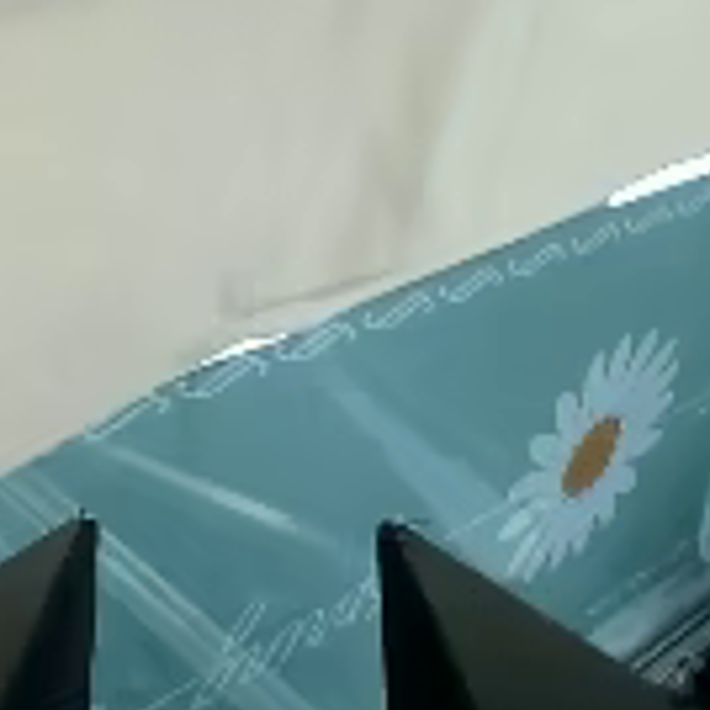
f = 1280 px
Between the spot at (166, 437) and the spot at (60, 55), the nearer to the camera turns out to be the spot at (60, 55).
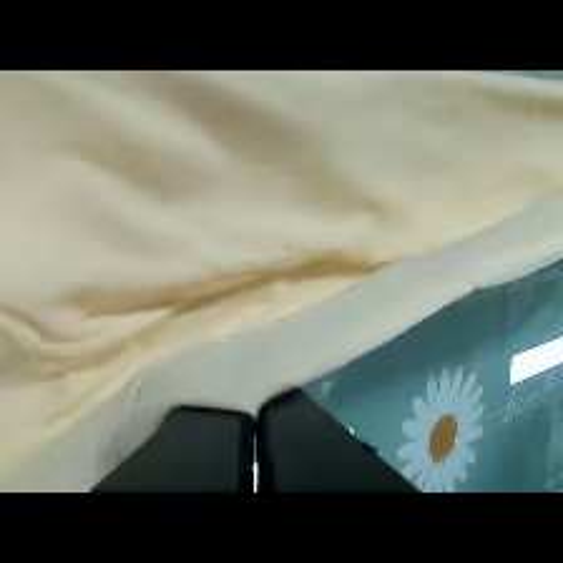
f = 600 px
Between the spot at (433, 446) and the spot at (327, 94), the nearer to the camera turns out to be the spot at (327, 94).
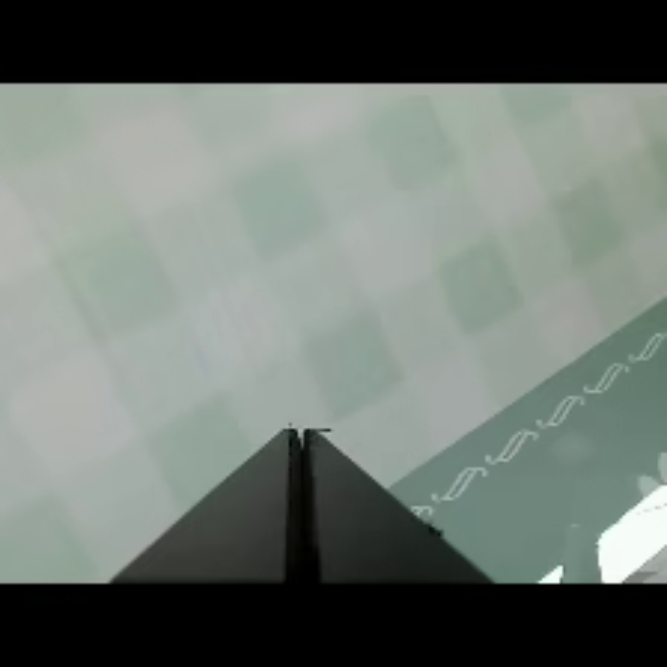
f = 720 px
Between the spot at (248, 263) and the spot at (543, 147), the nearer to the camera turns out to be the spot at (248, 263).
